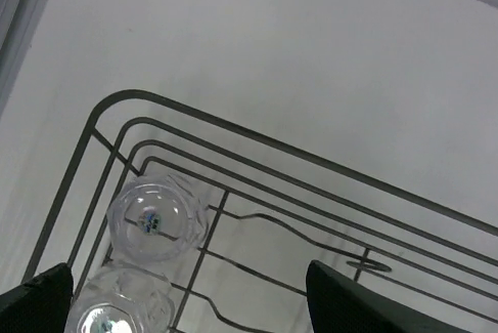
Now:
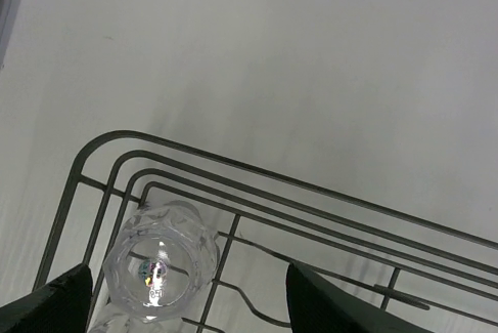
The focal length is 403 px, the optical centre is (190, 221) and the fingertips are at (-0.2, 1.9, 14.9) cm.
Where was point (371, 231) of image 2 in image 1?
[354, 206]
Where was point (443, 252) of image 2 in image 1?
[428, 234]
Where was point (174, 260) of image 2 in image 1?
[171, 215]
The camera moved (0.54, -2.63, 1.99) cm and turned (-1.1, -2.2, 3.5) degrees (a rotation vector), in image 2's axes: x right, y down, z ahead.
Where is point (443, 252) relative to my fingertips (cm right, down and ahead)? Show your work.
In image 1: (428, 234)
Lens distortion: small
With the camera's turn undone = (428, 234) rotated by (1.1, 2.2, -3.5) degrees = (449, 211)
Parallax in y = 211 - 252 = -41 px
Pixels from centre = 211 - 221 = -10 px
Depth = (focal length * move down - pixels from centre * move ahead) / parallax = (403 * (-2.63) - (-10) * 1.99) / (-41) = (-1059.89 - (-19.9)) / (-41) = -1039.99 / (-41) = 25.4 cm
Right of the camera ≈ 16.2 cm
Down from the camera ≈ 2.0 cm
From the fingertips = (right, down, depth) - fingertips = (16.2, 2.0, 25.4) - (-0.2, 1.9, 14.9) = (16.4, 0.1, 10.5) cm
If I closed now, would that point be between the fingertips? no
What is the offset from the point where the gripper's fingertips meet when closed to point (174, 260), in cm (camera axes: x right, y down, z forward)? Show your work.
In image 1: (171, 215)
Lens distortion: small
With the camera's turn undone = (171, 215) rotated by (1.1, 2.2, -3.5) degrees = (186, 208)
Parallax in y = 208 - 260 = -52 px
Pixels from centre = 208 - 221 = -13 px
Depth = (focal length * move down - pixels from centre * move ahead) / parallax = (403 * (-2.63) - (-13) * 1.99) / (-52) = (-1059.89 - (-25.87)) / (-52) = -1034.02 / (-52) = 19.9 cm
Right of the camera = (x - centre x) * depth / focal length = (174 - 190) * 19.9 / 403 = -0.8 cm
Down from the camera = (y - centre y) * depth / focal length = (260 - 221) * 19.9 / 403 = 1.9 cm
From the fingertips = (right, down, depth) - fingertips = (-0.8, 1.9, 19.9) - (-0.2, 1.9, 14.9) = (-0.6, 0.0, 5.0) cm
If I closed now, would that point be between the fingertips? no
